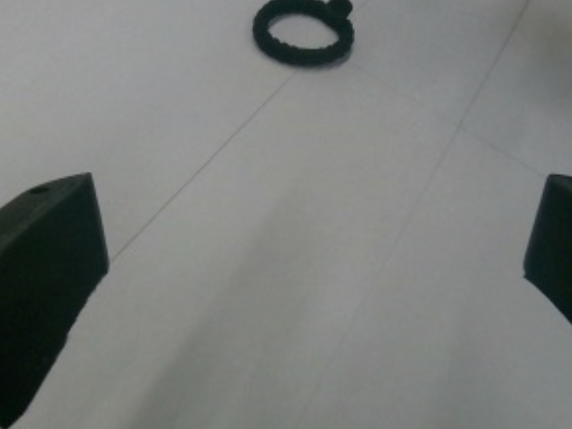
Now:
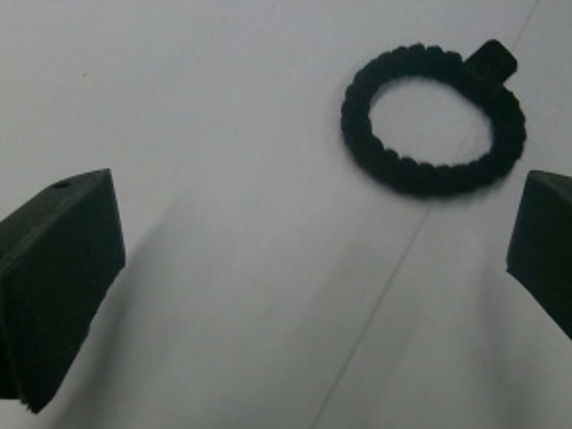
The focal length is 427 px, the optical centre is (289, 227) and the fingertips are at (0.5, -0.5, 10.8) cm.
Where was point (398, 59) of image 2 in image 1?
[288, 2]
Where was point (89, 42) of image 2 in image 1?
out of view
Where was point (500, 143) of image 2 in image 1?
[339, 43]
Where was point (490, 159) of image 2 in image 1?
[332, 48]
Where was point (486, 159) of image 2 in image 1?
[330, 48]
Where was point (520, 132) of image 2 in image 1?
[351, 38]
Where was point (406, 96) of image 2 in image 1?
[293, 22]
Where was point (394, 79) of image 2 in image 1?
[286, 13]
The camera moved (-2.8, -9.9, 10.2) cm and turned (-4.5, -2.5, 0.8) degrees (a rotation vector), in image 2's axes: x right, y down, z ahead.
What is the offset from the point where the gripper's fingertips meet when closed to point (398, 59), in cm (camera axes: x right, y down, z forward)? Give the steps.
In image 1: (288, 2)
Lens distortion: small
Without the rotation = (288, 2) rotated by (4.5, 2.5, -0.8) degrees = (304, -43)
Disparity in y = -43 - 59 = -102 px
Pixels from centre = -43 - 227 = -270 px
Depth = (focal length * move down - pixels from centre * move ahead) / disparity = (427 * (-9.9) - (-270) * 10.2) / (-102) = (-4227.3 - (-2754)) / (-102) = -1473.3 / (-102) = 14.4 cm
Right of the camera = (x - centre x) * depth / focal length = (398 - 289) * 14.4 / 427 = 3.7 cm
Down from the camera = (y - centre y) * depth / focal length = (59 - 227) * 14.4 / 427 = -5.7 cm
Offset = (right, down, depth) - fingertips = (3.7, -5.7, 14.4) - (0.5, -0.5, 10.8) = (3.2, -5.2, 3.6) cm
Between the fingers? no
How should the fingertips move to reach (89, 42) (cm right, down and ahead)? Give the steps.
In image 1: out of view, so can't triangulate
Depth ~ 13.1 cm
Right of the camera = (x - centre x) * depth / focal length = (89 - 289) * 13.1 / 427 = -6.1 cm
Down from the camera = (y - centre y) * depth / focal length = (42 - 227) * 13.1 / 427 = -5.7 cm
Offset = (right, down, depth) - fingertips = (-6.1, -5.7, 13.1) - (0.5, -0.5, 10.8) = (-6.6, -5.2, 2.3) cm
Between the fingers? no
